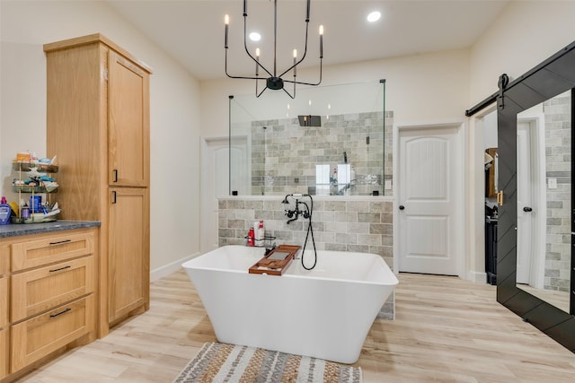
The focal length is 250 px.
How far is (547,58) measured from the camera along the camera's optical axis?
1.81 metres

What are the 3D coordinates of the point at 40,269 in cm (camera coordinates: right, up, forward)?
(-144, -46, 144)

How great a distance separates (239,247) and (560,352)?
2.41 m

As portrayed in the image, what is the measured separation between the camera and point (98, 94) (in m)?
1.74

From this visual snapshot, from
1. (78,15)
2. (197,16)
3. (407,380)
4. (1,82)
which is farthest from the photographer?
(197,16)

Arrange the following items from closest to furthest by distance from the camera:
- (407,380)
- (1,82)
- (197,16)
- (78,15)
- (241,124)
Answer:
(407,380)
(1,82)
(78,15)
(197,16)
(241,124)

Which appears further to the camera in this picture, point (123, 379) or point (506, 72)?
point (506, 72)

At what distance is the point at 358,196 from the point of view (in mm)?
2215

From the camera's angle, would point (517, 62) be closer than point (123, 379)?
No

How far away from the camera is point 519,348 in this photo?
167 centimetres

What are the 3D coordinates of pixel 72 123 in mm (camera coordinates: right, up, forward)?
(-1578, 501, 1814)

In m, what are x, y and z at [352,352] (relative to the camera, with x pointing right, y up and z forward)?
(0.40, -0.99, 1.51)

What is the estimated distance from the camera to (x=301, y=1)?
7.44ft

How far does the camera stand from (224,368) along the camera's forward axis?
1481 mm

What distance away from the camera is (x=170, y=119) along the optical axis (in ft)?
10.5

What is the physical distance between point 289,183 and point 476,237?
2276 millimetres

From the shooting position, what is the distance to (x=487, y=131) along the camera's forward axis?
10.4ft

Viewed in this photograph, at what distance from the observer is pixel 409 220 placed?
3.28 m

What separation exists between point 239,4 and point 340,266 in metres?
2.60

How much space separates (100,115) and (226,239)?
143 cm

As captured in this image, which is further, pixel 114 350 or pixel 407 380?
pixel 114 350

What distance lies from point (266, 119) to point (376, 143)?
129 centimetres

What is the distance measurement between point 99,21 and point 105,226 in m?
1.94
